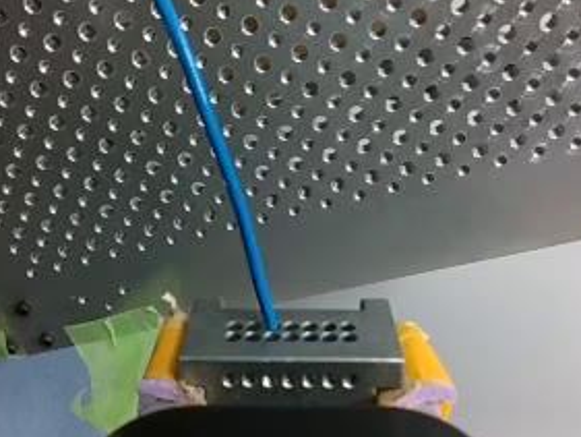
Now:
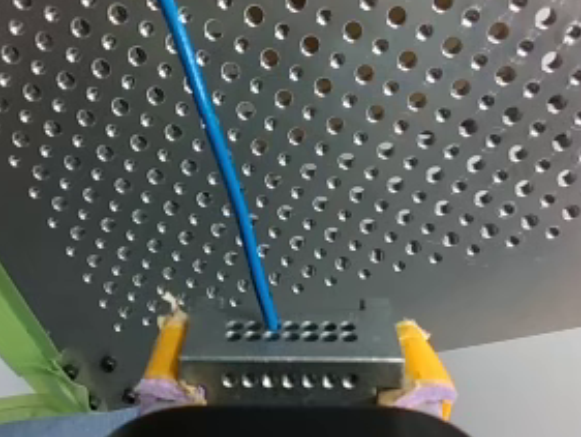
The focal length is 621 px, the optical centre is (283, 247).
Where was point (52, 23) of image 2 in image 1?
out of view
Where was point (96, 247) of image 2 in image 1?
[3, 193]
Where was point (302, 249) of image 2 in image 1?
[204, 195]
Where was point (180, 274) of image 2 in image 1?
[90, 219]
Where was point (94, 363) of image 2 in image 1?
[9, 308]
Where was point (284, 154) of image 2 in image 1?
[181, 102]
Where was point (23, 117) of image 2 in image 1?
out of view
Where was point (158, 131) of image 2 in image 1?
[57, 78]
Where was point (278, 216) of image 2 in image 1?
[178, 163]
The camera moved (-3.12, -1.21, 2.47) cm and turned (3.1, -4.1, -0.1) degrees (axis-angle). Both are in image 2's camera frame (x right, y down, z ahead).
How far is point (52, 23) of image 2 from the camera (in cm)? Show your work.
Match in image 1: out of view, so can't triangulate
Depth ≈ 29.3 cm
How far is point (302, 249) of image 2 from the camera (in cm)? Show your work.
Match in image 1: (204, 195)
Lens distortion: small
With the camera's turn undone = (204, 195) rotated by (-3.1, 4.1, 0.1) degrees = (249, 229)
Shift in x = 249 - 302 = -53 px
Pixels from centre = 249 - 283 = -34 px
Depth = (focal length · move right - pixels from centre · move ahead) / shift = (621 · (-3.12) - (-34) · 2.47) / (-53) = (-1937.52 - (-83.98)) / (-53) = -1853.54 / (-53) = 35.0 cm
